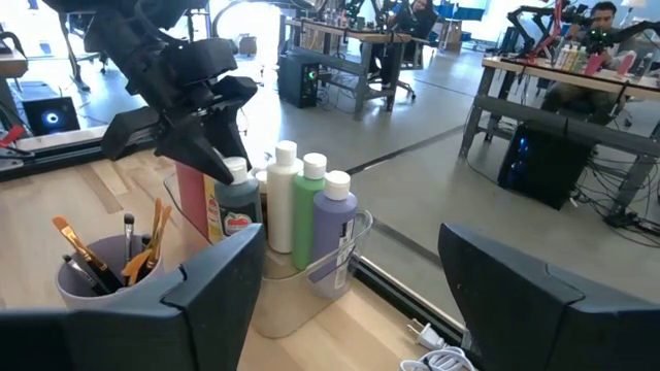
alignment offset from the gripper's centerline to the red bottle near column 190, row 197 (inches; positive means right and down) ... [-7.5, 4.5]
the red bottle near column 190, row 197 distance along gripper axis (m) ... 0.305
